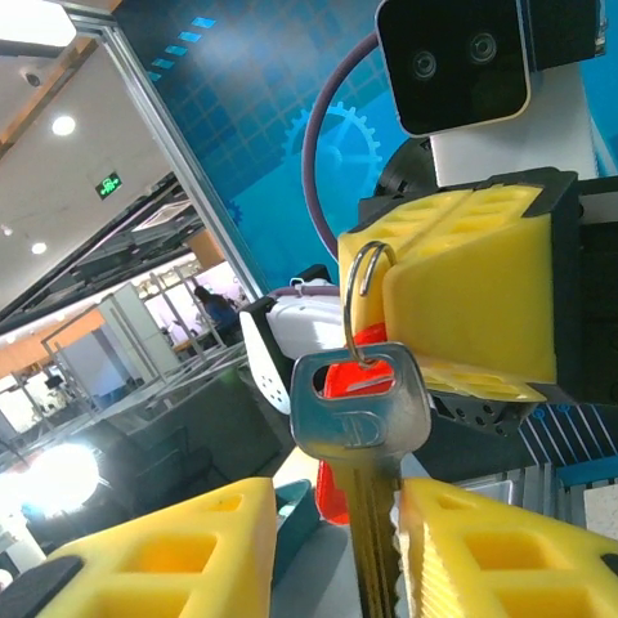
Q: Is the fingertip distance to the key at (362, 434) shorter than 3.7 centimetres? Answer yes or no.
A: yes
